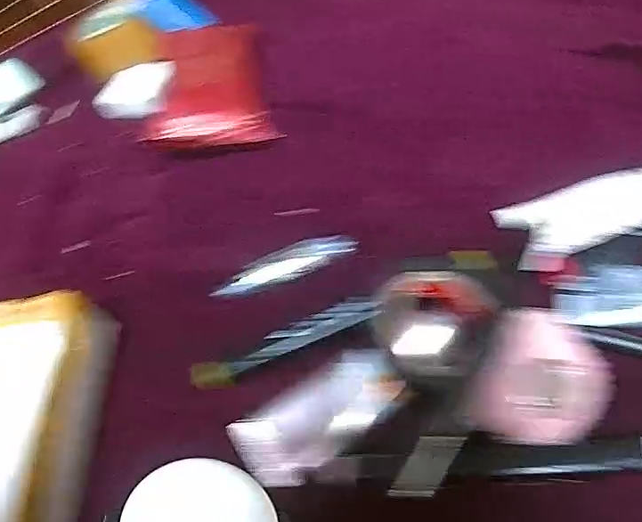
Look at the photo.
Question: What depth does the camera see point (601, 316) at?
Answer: It's 9 inches away.

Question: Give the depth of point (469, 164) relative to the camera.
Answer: I'd estimate 12 inches.

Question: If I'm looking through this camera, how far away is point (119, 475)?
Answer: Its depth is about 10 inches.

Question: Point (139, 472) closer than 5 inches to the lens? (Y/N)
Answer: N

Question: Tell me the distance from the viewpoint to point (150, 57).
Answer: Point (150, 57) sits about 19 inches away.

